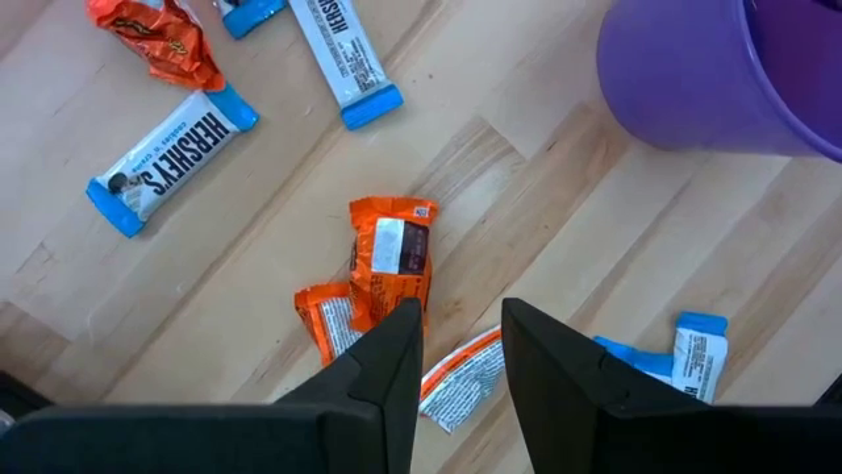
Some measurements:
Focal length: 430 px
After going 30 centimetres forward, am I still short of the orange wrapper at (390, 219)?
no
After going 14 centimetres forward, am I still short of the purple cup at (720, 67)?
no
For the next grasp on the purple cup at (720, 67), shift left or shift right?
right
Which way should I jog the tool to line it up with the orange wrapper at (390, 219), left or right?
left
